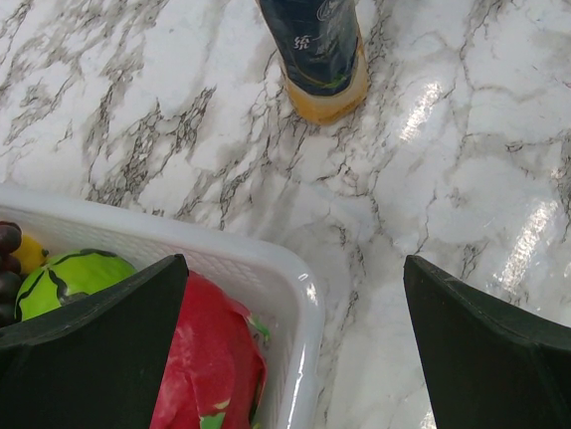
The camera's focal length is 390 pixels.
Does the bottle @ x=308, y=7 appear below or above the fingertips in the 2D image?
above
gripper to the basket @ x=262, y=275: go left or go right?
left
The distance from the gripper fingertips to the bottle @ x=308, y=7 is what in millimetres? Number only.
137
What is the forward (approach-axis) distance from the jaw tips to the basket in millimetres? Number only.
36
